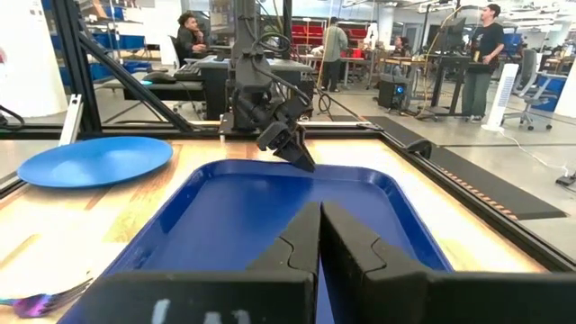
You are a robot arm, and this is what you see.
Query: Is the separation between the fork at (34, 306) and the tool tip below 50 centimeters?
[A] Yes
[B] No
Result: A
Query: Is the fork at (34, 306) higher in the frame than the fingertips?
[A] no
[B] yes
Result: A
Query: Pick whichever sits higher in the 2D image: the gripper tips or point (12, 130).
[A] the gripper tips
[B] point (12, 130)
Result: B
